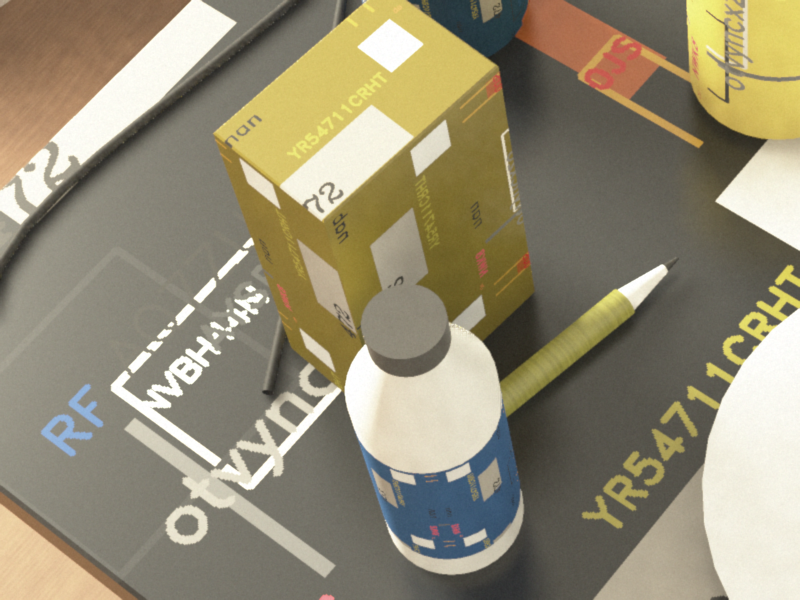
Could you figure out which of the marker at (x=577, y=339) and the box at (x=380, y=182) is farther away? The marker.
Estimate depth: the surface at (x=305, y=107). Approx. 787 mm.
What's the z-distance of the bottle at (x=434, y=433) from the camera? Approx. 765 mm.
What is the distance between the camera and the surface at (x=105, y=80)? Approx. 2047 mm.
Find the distance between the surface at (x=112, y=18) and the camera. Approx. 2085 mm.
